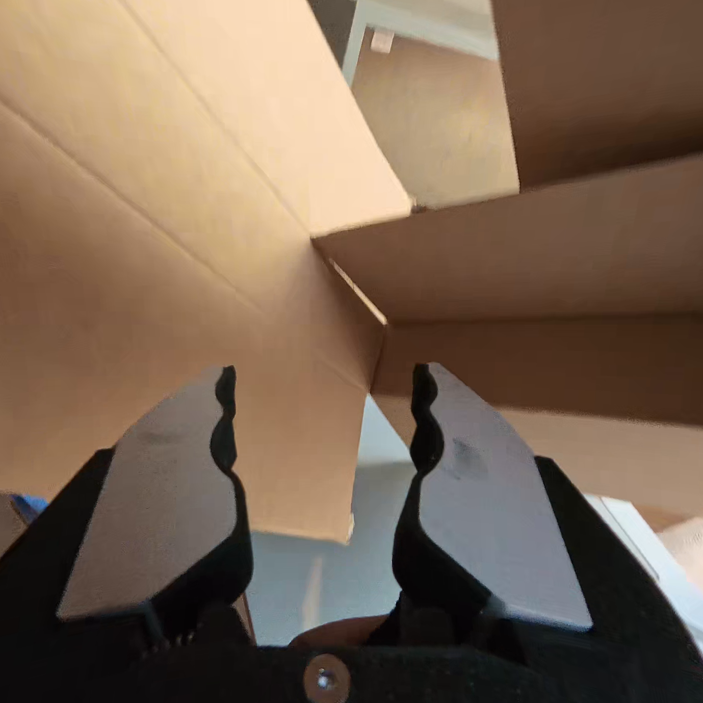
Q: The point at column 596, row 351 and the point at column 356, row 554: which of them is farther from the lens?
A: The point at column 356, row 554.
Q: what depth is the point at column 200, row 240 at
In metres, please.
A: 0.220 meters.
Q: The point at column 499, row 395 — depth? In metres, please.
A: 0.296 meters.
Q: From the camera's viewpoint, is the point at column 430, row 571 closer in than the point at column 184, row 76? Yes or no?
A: Yes.
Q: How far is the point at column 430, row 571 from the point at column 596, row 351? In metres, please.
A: 0.253 meters.
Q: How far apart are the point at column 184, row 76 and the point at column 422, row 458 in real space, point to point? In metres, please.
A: 0.224 meters.
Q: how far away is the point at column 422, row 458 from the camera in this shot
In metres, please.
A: 0.103 meters.
